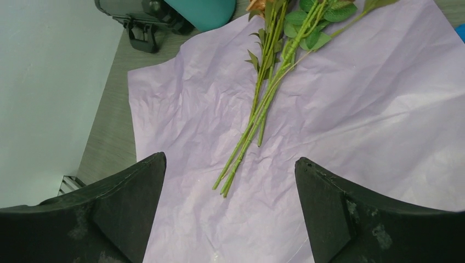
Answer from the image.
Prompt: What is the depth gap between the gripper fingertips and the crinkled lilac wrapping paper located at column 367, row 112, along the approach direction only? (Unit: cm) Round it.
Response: 11 cm

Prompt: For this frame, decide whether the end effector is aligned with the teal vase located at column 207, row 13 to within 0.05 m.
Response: no

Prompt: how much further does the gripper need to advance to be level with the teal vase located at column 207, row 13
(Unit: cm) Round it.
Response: 36 cm

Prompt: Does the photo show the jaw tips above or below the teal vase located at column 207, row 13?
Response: below

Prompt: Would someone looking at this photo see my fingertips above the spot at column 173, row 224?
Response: yes

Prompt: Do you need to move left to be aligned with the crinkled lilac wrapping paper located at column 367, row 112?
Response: no

